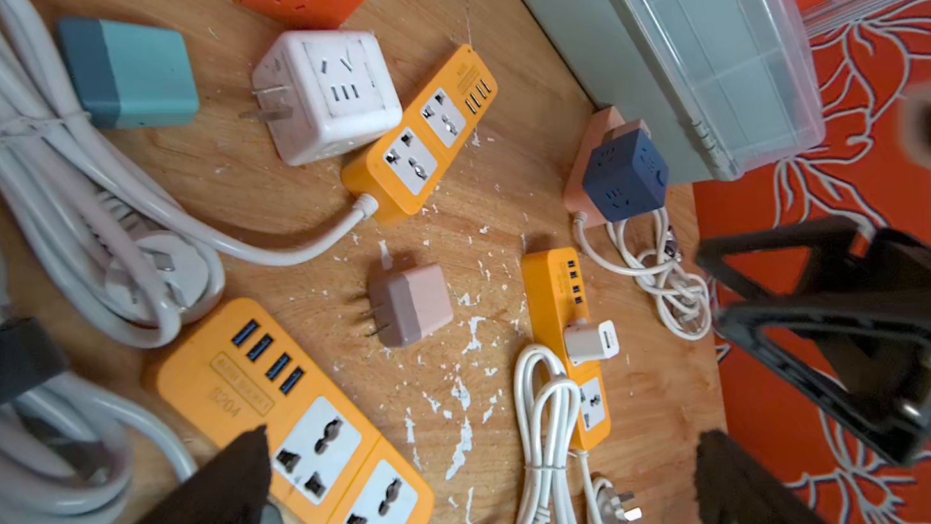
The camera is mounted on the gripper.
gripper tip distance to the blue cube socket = 35.0cm
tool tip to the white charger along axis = 20.2cm
